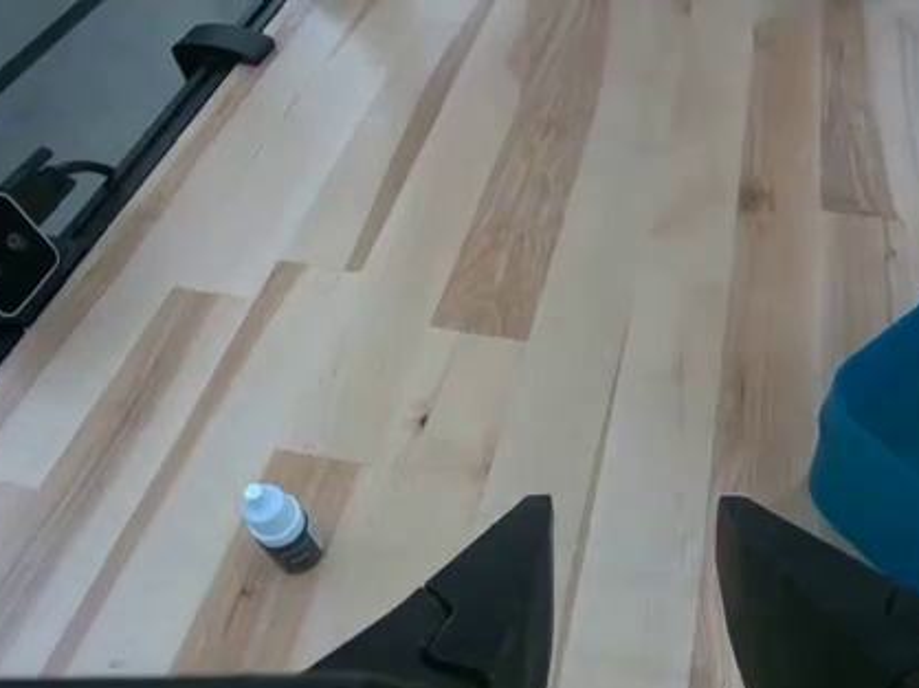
> Would you say the small bottle at column 273, row 515 is less than 400 mm from the gripper's fingertips? (yes/no)
yes
